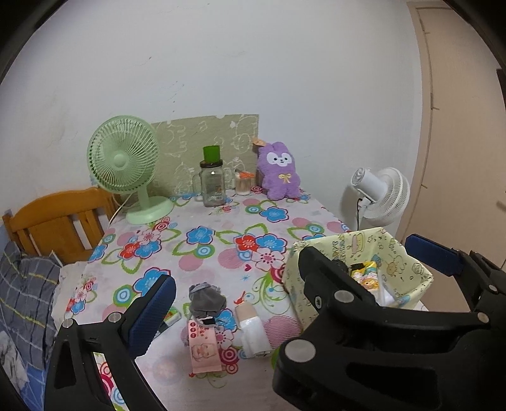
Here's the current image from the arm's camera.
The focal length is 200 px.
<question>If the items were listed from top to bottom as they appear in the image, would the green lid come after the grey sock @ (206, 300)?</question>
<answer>No.</answer>
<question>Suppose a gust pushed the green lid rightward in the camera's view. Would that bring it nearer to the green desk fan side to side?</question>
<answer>No.</answer>
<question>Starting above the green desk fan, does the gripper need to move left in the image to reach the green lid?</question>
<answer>No.</answer>
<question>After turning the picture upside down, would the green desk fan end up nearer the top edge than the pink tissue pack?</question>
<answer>No.</answer>
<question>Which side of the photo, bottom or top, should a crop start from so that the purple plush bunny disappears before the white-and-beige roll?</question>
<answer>Top.</answer>
